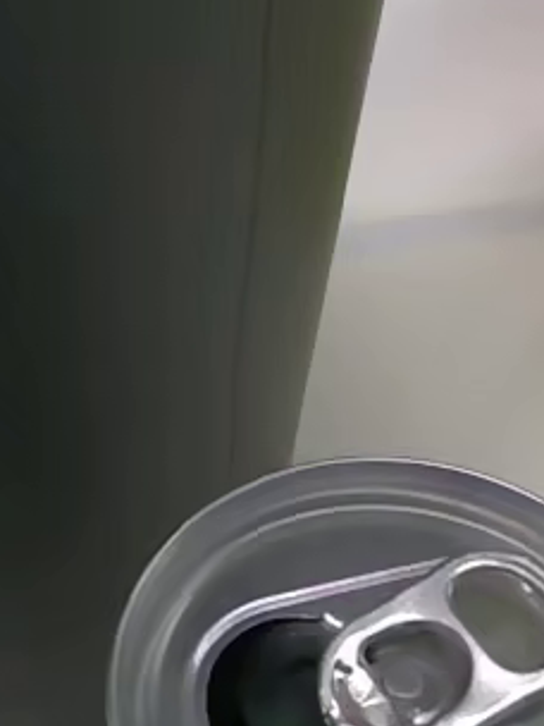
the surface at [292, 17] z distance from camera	11 cm
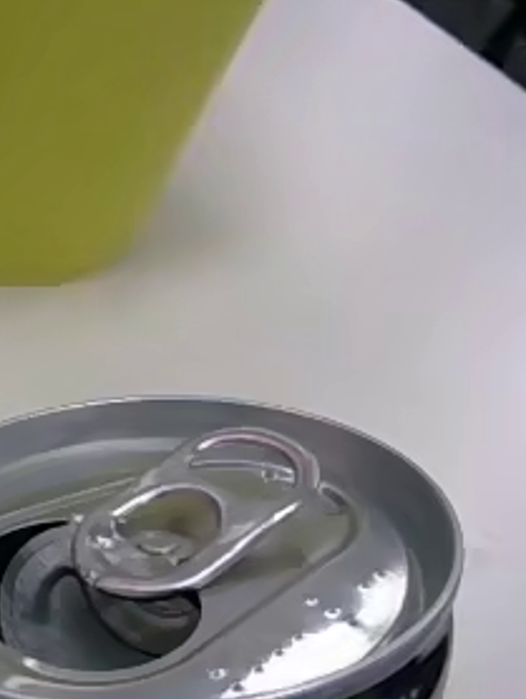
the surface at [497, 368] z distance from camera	48 cm
